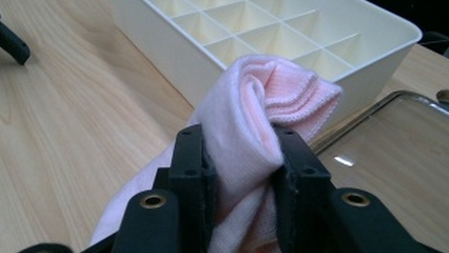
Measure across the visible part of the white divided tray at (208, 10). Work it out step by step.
True size: about 30.2 cm
Opposite edges: (114, 16), (404, 52)
Size in pixels = sqrt((404 - 114)^2 + (52 - 16)^2) = 292 px
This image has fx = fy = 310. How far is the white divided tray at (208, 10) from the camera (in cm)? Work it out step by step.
Distance from the camera = focal length * true size / size in pixels = 310 * 30.2 / 292 = 32.1 cm
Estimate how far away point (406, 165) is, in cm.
26.7
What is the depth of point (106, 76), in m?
0.320
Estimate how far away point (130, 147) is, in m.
0.259
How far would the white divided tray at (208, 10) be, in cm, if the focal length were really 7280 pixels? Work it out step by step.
Distance from the camera = focal length * true size / size in pixels = 7280 * 30.2 / 292 = 752.9 cm
